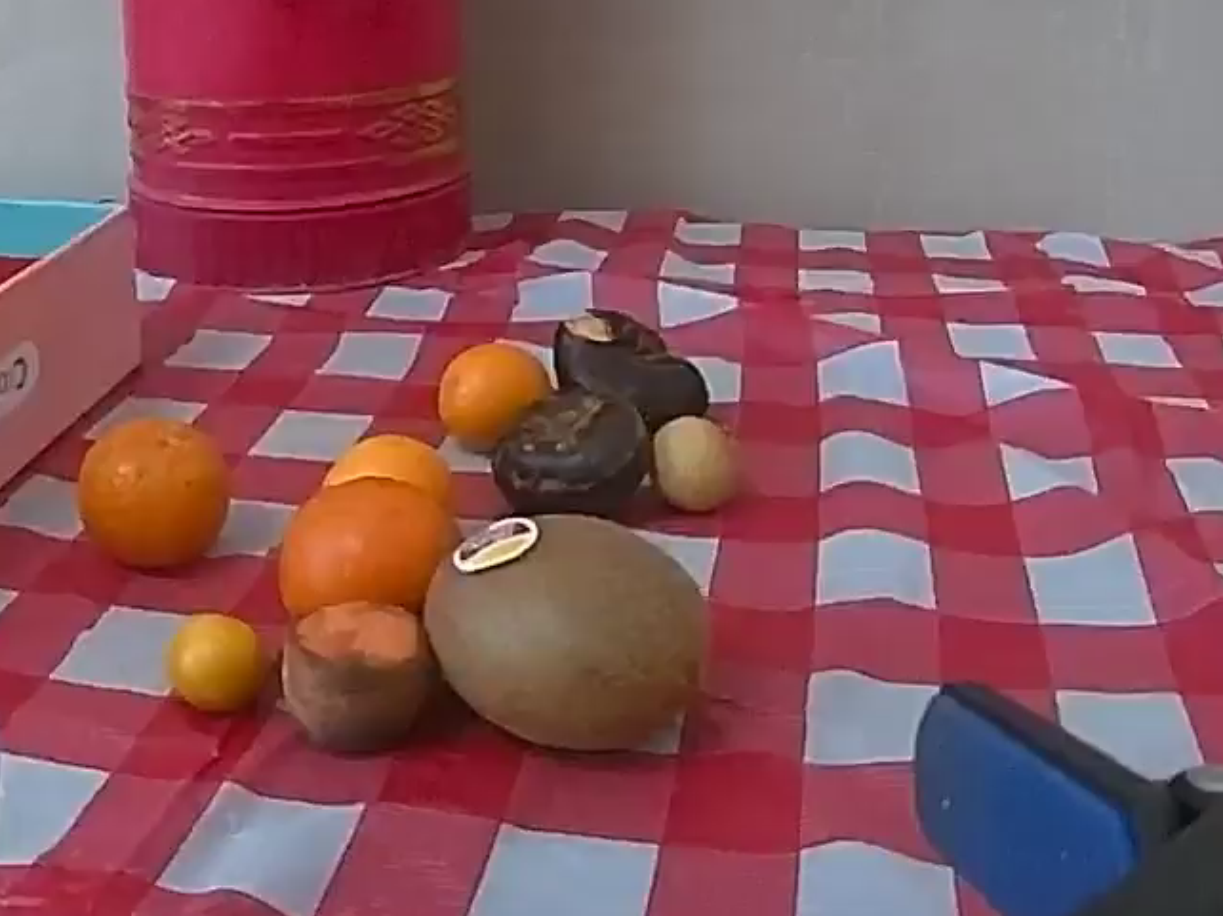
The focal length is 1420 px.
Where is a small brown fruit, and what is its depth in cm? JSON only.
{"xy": [360, 677], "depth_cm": 26.4}
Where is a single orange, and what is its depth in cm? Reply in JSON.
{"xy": [157, 490], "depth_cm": 33.4}
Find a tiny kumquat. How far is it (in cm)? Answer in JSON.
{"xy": [214, 661], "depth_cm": 28.1}
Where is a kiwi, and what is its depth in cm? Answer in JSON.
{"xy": [570, 633], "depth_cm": 25.9}
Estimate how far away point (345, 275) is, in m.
0.556
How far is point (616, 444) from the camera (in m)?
0.357
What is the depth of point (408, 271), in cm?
56.9
